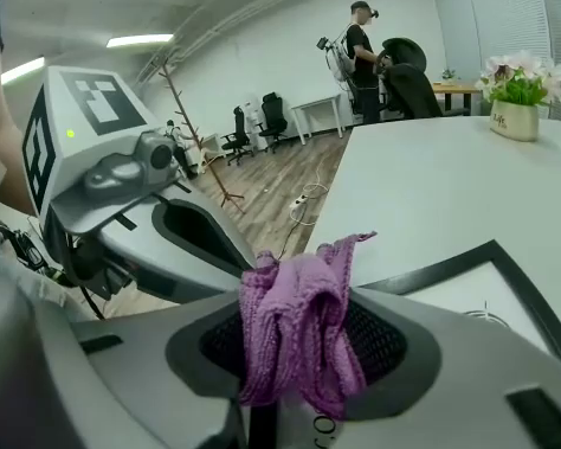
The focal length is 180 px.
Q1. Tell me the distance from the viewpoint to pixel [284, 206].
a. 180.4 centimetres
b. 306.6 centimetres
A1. a

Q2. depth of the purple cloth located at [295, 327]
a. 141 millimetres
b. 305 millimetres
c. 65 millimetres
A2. c

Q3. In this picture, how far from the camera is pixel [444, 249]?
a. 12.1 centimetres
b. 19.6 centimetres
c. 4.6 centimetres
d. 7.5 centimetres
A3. a

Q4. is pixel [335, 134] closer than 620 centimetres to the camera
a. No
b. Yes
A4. b

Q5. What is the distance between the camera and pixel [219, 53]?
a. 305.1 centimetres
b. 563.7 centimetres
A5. a

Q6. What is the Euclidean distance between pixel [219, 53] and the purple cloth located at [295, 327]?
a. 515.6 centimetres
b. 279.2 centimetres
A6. a

